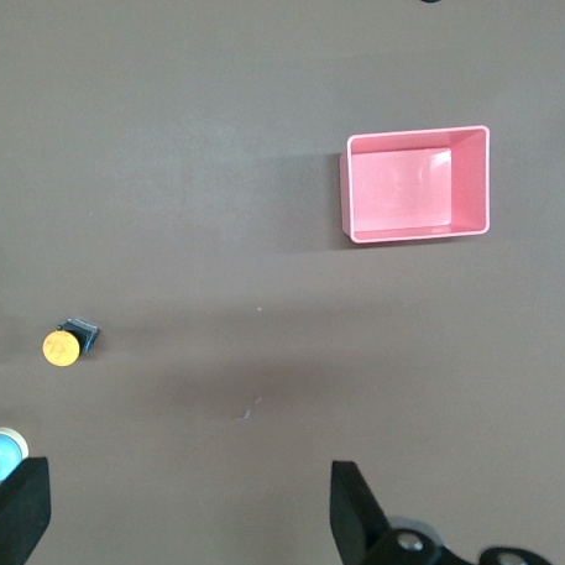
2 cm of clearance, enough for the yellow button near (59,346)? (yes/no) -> No
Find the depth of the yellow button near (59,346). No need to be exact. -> The depth is 51 cm.
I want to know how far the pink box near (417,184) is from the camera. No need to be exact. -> Approximately 56 cm.
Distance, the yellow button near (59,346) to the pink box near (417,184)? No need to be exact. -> That's roughly 44 cm.
